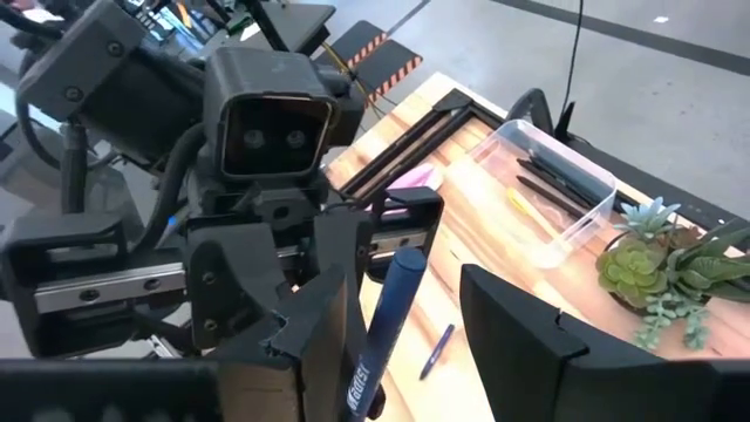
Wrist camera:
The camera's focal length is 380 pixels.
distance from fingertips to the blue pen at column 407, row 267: 1 cm.
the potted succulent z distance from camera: 39 cm.
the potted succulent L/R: Right.
